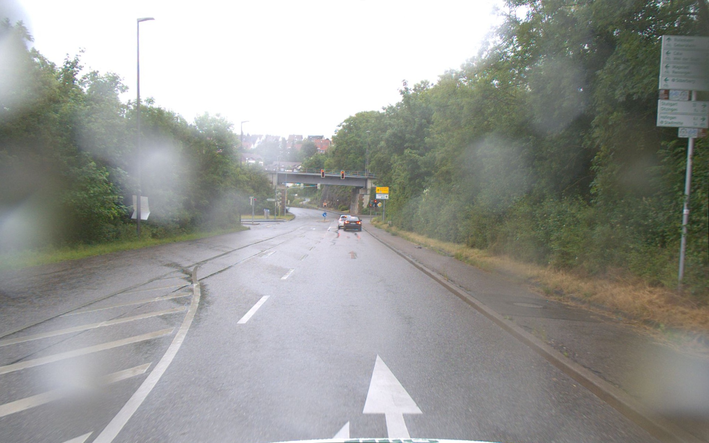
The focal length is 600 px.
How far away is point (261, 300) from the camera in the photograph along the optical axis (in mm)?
10643

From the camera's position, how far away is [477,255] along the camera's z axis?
21.7 metres

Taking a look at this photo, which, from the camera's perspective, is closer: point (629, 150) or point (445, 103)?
point (629, 150)

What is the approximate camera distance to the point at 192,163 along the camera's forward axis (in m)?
42.1

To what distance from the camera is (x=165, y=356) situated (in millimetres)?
6404

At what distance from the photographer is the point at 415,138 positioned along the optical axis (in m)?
48.4

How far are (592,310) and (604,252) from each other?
3.11 meters

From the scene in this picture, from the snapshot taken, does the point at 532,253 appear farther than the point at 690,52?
Yes

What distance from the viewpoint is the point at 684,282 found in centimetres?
948

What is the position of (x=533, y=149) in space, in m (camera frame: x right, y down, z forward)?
(5.26, -1.99, 18.16)

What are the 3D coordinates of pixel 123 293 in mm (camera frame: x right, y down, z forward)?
(-4519, 1369, 11372)

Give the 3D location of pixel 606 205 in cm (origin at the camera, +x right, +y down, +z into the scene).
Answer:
(583, -28, 1409)

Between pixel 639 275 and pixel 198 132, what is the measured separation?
35.9m

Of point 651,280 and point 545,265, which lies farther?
point 545,265

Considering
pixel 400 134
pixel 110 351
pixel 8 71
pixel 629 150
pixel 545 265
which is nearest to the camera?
pixel 110 351

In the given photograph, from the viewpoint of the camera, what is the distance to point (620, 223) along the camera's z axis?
1213 centimetres

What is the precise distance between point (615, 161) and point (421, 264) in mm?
7033

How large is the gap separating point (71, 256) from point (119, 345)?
534 inches

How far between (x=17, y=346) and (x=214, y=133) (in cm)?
3696

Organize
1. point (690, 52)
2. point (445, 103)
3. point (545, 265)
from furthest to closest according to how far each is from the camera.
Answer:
point (445, 103)
point (545, 265)
point (690, 52)

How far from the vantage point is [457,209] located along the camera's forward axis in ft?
97.0

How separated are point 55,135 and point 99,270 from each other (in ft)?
25.5

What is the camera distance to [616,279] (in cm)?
1208
